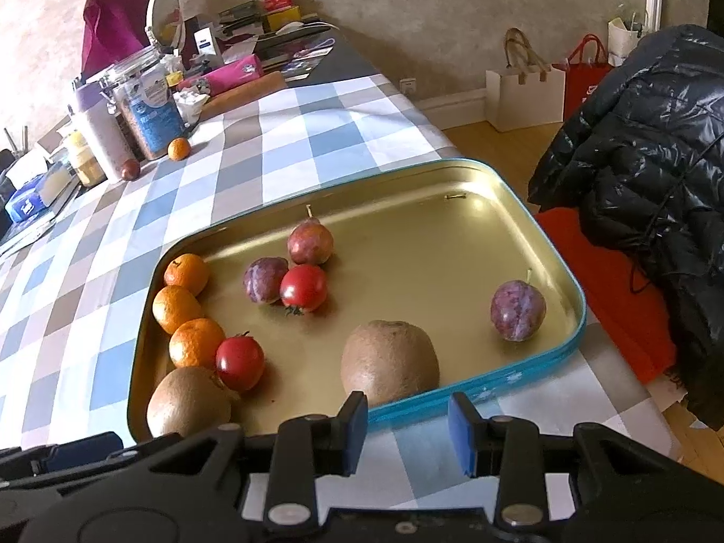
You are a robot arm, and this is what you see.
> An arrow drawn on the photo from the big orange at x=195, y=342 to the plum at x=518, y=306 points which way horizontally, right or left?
right
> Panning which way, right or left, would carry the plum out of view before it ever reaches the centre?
left
